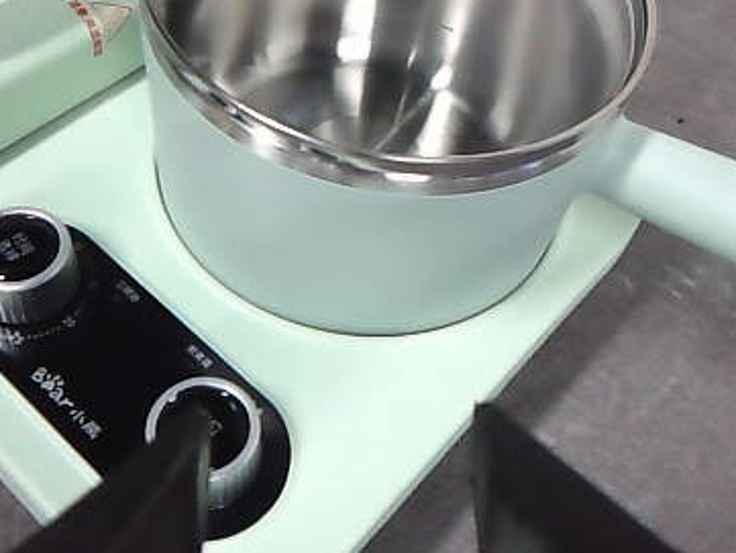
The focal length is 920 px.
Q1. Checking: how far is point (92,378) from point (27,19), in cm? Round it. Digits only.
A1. 13

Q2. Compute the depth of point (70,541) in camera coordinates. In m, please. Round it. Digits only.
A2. 0.09

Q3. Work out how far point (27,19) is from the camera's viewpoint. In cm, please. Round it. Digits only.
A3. 32

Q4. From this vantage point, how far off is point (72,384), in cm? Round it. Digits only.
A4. 28

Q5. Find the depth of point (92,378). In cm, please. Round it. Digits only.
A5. 28

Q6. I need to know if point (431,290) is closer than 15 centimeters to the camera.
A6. no

